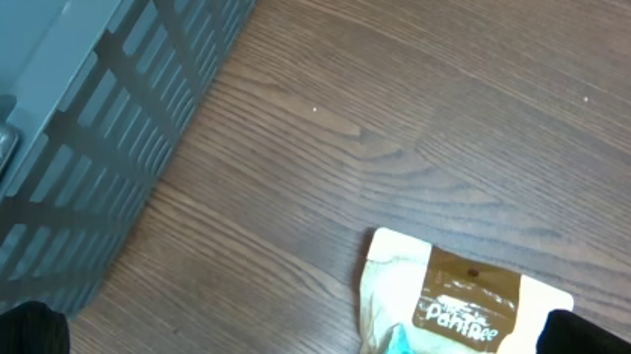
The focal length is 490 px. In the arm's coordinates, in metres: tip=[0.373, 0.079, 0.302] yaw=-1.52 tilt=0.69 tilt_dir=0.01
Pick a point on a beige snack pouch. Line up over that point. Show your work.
Beige snack pouch: at (454, 310)
Where the gripper would land: (282, 288)
Gap right in the image ≈ 0.124 m
Gap up in the image ≈ -0.014 m
Image right, in the arm's axes = (cos(yaw), sin(yaw)) = (cos(-1.52), sin(-1.52)) = (0.051, -0.999)
Image up, in the arm's axes = (-sin(yaw), cos(yaw)) = (0.999, 0.051)
Move = gap right × image right + gap up × image up = 0.124 × (0.051, -0.999) + (-0.014) × (0.999, 0.051) = (-0.008, -0.125) m
Goal = tip + move = (0.373, 0.079) + (-0.008, -0.125) = (0.365, -0.046) m
Length of the move = √((-0.008)² + (-0.125)²) = 0.125 m
Already lined up (within 0.02 m)? 0.125 ≥ 0.02, so no
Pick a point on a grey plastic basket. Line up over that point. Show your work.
Grey plastic basket: at (31, 11)
Where the gripper would land: (282, 288)
Gap right in the image ≈ -0.223 m
Gap up in the image ≈ 0.233 m
Image right, in the arm's axes = (cos(yaw), sin(yaw)) = (cos(-1.52), sin(-1.52)) = (0.051, -0.999)
Image up, in the arm's axes = (-sin(yaw), cos(yaw)) = (0.999, 0.051)
Move = gap right × image right + gap up × image up = -0.223 × (0.051, -0.999) + 0.233 × (0.999, 0.051) = (0.221, 0.235) m
Goal = tip + move = (0.373, 0.079) + (0.221, 0.235) = (0.594, 0.314) m
Length of the move = √(0.221² + 0.235²) = 0.323 m
Already lined up (within 0.02 m)? 0.323 ≥ 0.02, so no
